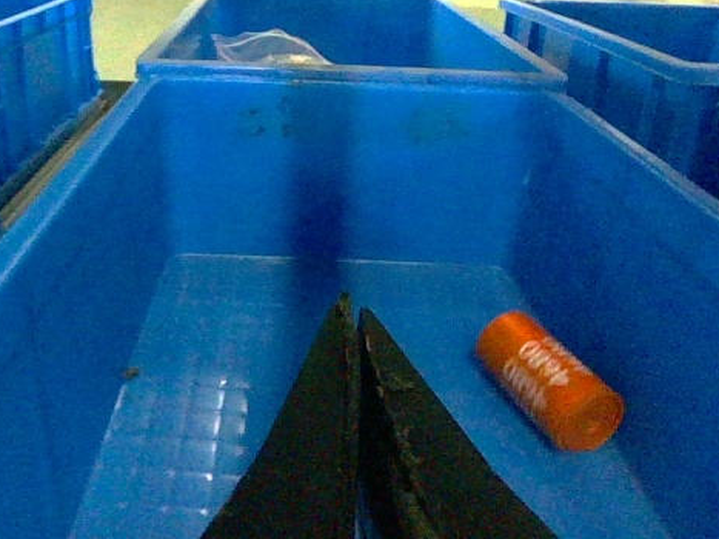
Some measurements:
> Ignore everything else; how wide is the orange cap?
About 43mm.
> Guess how far the orange cap is from the lens.
About 349mm.
